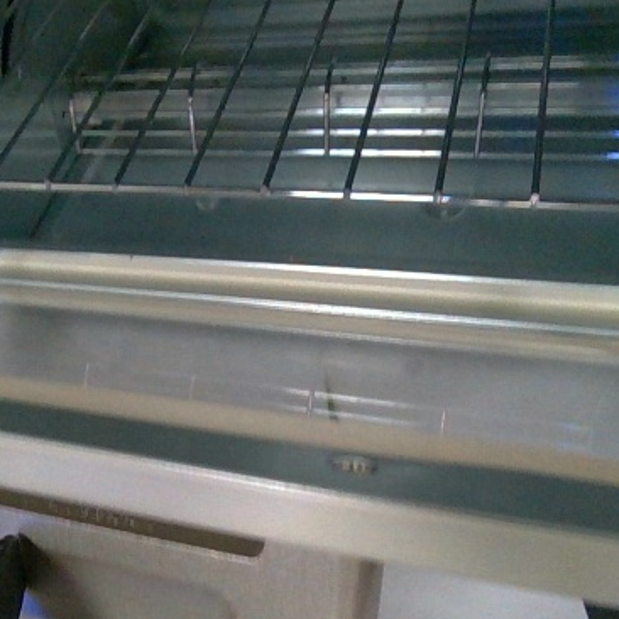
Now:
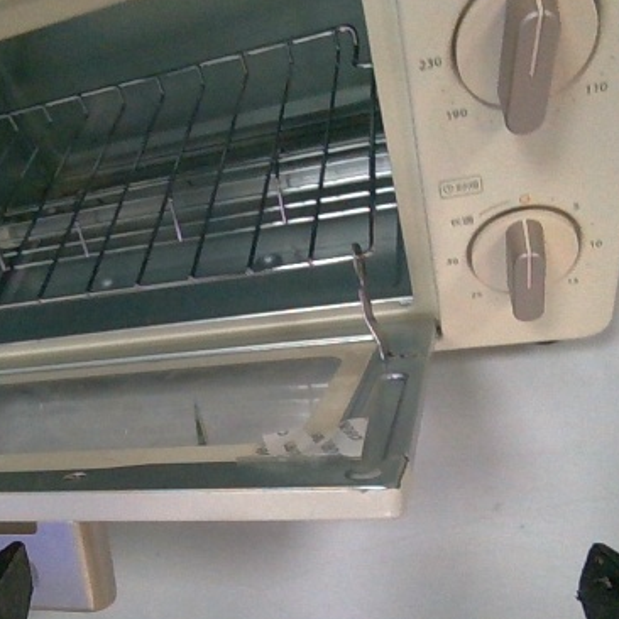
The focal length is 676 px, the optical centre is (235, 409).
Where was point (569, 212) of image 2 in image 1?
out of view
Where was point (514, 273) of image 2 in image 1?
out of view
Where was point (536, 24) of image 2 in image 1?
out of view
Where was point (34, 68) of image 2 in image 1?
out of view
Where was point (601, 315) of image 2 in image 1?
out of view
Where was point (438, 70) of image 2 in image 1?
out of view
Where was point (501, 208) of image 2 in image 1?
out of view
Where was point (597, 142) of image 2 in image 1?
out of view
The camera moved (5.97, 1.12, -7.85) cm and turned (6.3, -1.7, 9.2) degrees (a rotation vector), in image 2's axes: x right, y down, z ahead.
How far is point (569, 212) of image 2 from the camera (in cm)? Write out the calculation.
In image 1: out of view, so can't triangulate
Depth by eye ≈ 21.6 cm
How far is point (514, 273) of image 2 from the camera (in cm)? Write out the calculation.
In image 1: out of view, so can't triangulate
Depth by eye ≈ 21.9 cm
